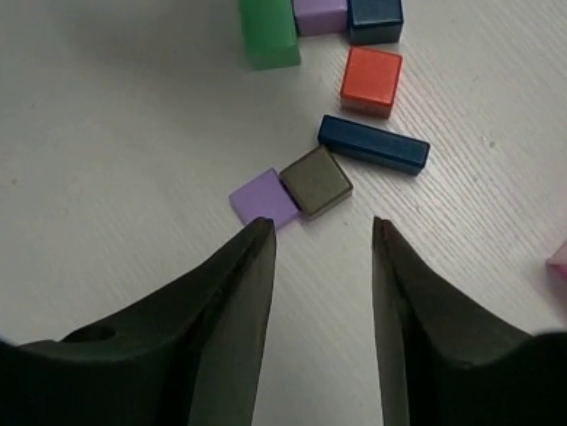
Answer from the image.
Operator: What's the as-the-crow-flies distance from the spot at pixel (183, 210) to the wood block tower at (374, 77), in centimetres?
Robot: I'd say 13.3 cm.
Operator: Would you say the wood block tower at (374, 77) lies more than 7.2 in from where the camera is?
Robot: yes
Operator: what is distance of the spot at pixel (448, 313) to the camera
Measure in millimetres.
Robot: I'd estimate 86 mm.
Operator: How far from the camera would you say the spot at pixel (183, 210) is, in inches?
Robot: About 13.3 in from the camera.
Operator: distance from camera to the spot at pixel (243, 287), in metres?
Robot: Depth: 0.109 m.
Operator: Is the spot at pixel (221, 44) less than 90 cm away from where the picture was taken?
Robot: yes
